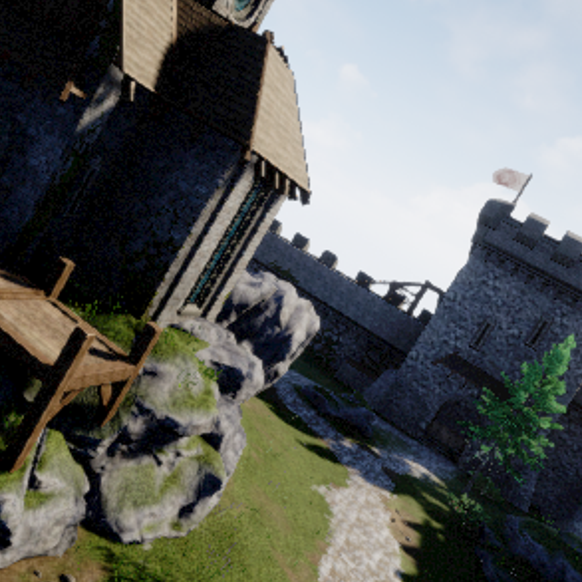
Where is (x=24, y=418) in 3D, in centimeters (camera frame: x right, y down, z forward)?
(-525, 246, 1209)

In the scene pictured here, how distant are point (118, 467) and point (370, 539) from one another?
1289 cm

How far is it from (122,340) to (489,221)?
35276 mm

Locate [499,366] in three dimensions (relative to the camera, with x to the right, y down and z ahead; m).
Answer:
(13.77, 4.85, 46.50)

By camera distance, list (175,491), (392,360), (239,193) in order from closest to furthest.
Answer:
(175,491) < (239,193) < (392,360)

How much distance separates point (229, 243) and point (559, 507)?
37495mm

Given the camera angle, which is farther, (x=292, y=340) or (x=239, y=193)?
(x=292, y=340)

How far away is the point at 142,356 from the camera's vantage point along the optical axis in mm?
14806

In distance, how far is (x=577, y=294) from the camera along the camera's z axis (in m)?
45.1

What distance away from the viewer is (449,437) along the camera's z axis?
167 feet

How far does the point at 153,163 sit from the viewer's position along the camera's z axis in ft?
58.3

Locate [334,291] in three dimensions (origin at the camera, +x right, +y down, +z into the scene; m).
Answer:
(3.16, -0.24, 52.38)

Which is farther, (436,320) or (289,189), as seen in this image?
(436,320)

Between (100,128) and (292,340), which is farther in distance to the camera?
(292,340)

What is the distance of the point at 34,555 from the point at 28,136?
985 cm

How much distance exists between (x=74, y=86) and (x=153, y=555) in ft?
38.3

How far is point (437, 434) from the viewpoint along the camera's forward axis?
50.0 m

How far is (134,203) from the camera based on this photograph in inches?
704

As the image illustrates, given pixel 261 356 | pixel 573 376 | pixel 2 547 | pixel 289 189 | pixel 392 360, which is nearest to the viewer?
pixel 2 547

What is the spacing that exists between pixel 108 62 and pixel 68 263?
16.8ft

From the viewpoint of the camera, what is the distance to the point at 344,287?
5222cm

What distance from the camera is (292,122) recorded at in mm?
21269

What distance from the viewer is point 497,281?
46609mm
